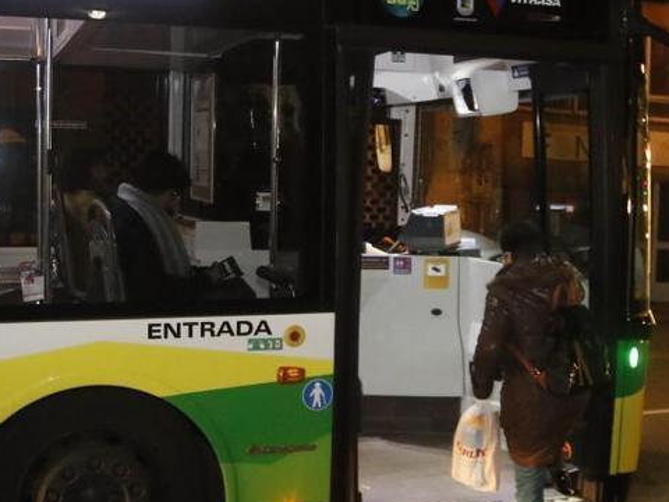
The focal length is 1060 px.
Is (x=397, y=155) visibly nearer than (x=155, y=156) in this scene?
No

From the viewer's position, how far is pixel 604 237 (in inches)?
224

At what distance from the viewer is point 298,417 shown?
493 cm

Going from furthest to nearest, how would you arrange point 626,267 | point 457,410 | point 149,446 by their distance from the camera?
point 457,410
point 626,267
point 149,446

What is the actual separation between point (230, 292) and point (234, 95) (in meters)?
1.02

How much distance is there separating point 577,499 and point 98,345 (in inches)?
110

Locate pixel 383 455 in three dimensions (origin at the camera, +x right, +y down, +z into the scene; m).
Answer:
(0.31, 1.29, 6.79)

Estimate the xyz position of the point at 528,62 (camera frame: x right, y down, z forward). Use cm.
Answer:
(103, -101, 574)

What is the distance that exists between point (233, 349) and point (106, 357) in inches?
22.6

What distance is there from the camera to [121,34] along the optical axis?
491 centimetres

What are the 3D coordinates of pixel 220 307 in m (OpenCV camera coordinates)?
(-0.51, 0.25, 4.76)

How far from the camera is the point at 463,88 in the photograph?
23.2 feet

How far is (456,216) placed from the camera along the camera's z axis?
758 centimetres

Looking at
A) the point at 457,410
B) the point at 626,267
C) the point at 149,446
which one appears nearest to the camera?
the point at 149,446

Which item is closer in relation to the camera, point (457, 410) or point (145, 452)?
point (145, 452)

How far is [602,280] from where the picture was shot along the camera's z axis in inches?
224

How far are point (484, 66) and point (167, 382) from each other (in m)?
3.21

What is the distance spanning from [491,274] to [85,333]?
3.55m

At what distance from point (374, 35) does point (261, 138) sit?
72 centimetres

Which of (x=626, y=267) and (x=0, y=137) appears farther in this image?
(x=626, y=267)

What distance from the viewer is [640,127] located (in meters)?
5.73

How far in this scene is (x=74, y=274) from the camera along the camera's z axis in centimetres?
483

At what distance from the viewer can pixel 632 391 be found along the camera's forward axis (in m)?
5.80
